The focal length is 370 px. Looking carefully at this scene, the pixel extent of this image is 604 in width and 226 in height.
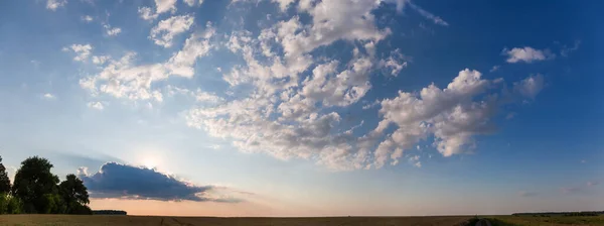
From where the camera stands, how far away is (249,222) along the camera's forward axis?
204 feet

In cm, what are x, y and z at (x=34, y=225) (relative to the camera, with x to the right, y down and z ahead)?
(-2924, 1228, 3994)

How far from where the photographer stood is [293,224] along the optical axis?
56688 millimetres

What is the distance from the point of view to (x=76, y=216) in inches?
2391

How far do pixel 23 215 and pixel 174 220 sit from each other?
2384cm

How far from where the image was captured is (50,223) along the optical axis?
1697 inches

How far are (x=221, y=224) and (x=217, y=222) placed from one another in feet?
13.3

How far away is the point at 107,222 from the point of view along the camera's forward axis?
49281 millimetres

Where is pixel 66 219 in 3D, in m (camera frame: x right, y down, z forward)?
(-33.00, 14.91, 51.25)

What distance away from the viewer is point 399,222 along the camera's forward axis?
77.6 meters

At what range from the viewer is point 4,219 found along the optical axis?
157 ft

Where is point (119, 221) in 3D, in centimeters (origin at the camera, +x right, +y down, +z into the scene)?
(-2571, 1523, 5138)

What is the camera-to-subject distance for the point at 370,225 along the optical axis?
2638 inches

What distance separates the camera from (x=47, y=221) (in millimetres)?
46531
